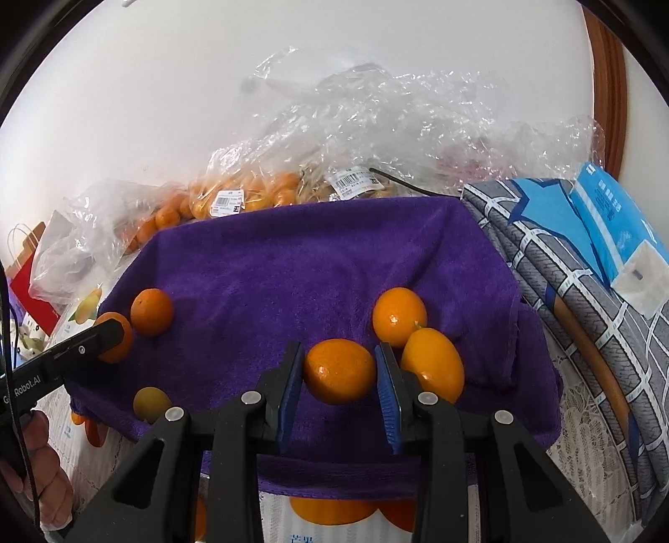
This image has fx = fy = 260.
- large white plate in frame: no
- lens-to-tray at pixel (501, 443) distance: tray not found
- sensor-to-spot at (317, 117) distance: 28.8 centimeters
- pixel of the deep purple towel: (317, 259)
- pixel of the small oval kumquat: (339, 372)
